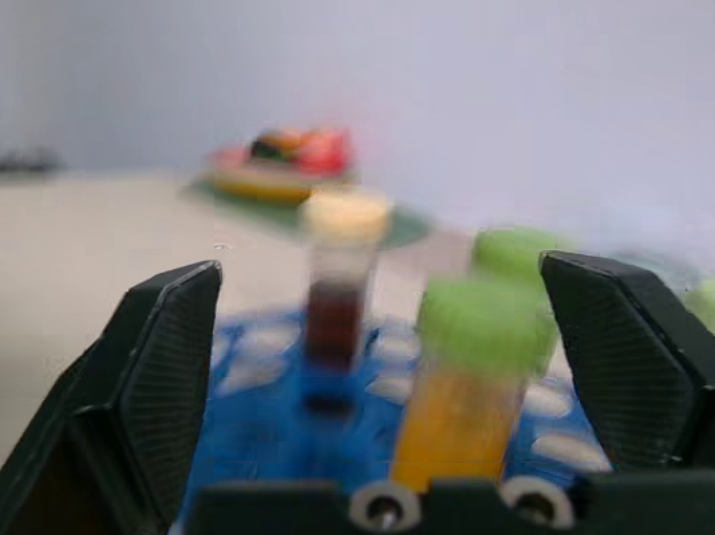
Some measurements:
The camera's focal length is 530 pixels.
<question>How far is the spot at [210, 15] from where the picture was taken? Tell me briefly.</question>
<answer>Seen from the camera, the spot at [210, 15] lies at a depth of 84.6 cm.</answer>
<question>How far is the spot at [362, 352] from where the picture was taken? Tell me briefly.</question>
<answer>Seen from the camera, the spot at [362, 352] lies at a depth of 22.6 cm.</answer>
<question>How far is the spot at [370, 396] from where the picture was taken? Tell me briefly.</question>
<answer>Seen from the camera, the spot at [370, 396] lies at a depth of 21.5 cm.</answer>
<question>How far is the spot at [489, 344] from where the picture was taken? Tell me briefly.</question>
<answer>Seen from the camera, the spot at [489, 344] lies at a depth of 11.6 cm.</answer>
